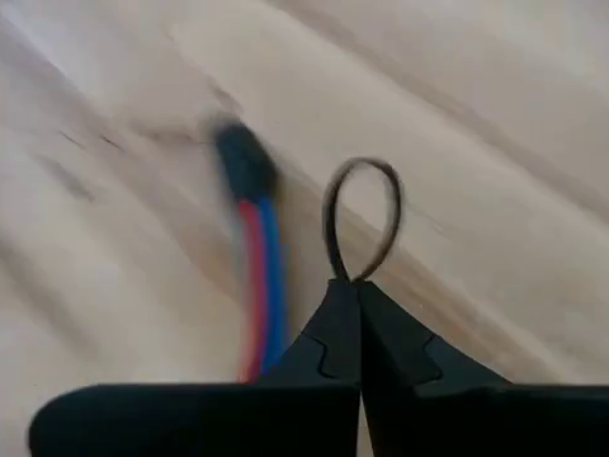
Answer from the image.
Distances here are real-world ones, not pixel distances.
Operator: Work out how far the spot at (240, 113) is from the spot at (571, 123).
Robot: The straight-line distance between the spot at (240, 113) and the spot at (571, 123) is 12.2 cm.
Operator: depth of the spot at (249, 260)
Robot: The scene depth at the spot at (249, 260) is 14.7 cm.
Operator: What's the distance from my viewpoint to the spot at (240, 113)?
Robot: The spot at (240, 113) is at a depth of 16.7 cm.
Operator: Is the spot at (571, 123) less than 5.6 cm out from the lens?
Robot: Nope.
Operator: Tell me if the spot at (557, 342) is beyond 20 cm from the camera.
Robot: Nope.
Operator: Depth estimate for the spot at (362, 319), please.
Robot: From where the picture was taken, the spot at (362, 319) is about 8.2 cm away.
